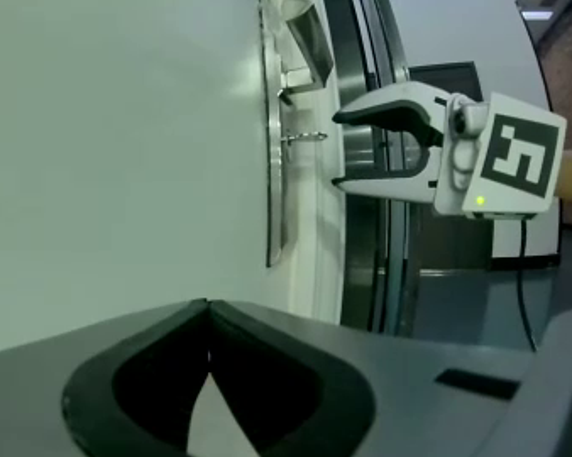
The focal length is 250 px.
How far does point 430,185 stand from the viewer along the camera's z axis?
0.229 metres

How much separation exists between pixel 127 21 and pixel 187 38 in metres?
0.052

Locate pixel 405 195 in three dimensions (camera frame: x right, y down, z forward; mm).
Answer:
(108, -26, 234)

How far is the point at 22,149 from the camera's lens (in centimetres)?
5.2

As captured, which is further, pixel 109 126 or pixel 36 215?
pixel 109 126

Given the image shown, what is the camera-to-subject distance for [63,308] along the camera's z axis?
75 mm

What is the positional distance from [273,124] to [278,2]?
226 millimetres

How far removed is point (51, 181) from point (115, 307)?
0.213 feet

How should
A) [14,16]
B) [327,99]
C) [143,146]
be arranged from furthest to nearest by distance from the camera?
[327,99], [143,146], [14,16]

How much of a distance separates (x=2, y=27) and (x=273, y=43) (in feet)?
0.883

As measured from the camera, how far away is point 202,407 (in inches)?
6.88

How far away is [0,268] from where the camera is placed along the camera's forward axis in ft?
0.165

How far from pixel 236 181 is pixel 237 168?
12mm

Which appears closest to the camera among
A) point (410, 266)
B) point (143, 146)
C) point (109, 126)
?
point (109, 126)

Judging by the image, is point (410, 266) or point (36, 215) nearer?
point (36, 215)

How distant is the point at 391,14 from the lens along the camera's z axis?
571mm

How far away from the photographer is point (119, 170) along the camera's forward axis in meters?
0.095

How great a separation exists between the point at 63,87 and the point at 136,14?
0.213 ft

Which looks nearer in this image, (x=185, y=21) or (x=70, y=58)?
(x=70, y=58)

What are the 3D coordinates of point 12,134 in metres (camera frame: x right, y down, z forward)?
(-0.087, -0.027, 0.048)

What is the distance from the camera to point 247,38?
208 mm

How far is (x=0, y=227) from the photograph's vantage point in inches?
1.93

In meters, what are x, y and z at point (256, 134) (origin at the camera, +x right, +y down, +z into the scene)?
(-0.025, -0.088, 0.229)
